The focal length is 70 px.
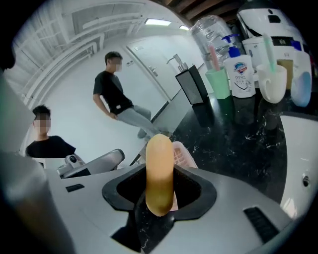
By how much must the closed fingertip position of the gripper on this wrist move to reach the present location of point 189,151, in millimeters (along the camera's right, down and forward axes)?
(77, 2, 52)

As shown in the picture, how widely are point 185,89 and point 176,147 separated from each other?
20.3cm

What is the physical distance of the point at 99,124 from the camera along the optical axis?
129.8 cm

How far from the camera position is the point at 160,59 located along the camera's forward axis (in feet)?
5.908

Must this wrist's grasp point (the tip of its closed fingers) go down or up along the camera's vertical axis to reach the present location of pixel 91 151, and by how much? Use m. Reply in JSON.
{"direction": "down", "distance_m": 0.486}

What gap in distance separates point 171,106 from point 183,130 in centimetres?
182.3

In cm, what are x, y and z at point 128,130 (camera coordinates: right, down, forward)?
(-68.1, 8.4, 163.5)

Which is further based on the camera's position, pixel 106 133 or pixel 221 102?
pixel 106 133

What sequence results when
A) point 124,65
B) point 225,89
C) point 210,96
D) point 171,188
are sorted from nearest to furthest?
1. point 171,188
2. point 225,89
3. point 210,96
4. point 124,65

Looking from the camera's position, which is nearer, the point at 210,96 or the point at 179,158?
the point at 179,158

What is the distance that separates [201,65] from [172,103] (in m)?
3.525

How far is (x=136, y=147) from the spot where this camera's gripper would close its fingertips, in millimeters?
1818

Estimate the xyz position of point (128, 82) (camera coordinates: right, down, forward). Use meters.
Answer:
(-0.680, -0.981, 1.469)

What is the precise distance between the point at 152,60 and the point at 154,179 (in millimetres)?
2495

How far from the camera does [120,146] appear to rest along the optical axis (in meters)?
1.582

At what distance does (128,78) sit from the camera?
1449 mm

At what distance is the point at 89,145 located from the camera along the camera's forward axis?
1.226 metres

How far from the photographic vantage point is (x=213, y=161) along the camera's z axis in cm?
11.2

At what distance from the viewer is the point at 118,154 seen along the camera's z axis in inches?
4.13

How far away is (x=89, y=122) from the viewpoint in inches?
46.52

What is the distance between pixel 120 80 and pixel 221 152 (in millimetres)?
1901

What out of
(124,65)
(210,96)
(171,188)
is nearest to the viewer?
(171,188)

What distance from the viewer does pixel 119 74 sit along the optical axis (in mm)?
1329

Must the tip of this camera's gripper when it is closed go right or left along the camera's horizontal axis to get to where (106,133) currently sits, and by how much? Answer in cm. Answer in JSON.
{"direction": "left", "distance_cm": 110.5}

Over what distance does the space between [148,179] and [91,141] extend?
72.24 inches

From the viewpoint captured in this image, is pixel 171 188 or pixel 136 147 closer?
pixel 171 188

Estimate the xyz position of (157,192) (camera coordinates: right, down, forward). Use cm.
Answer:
(-0.2, 7.4, 6.9)
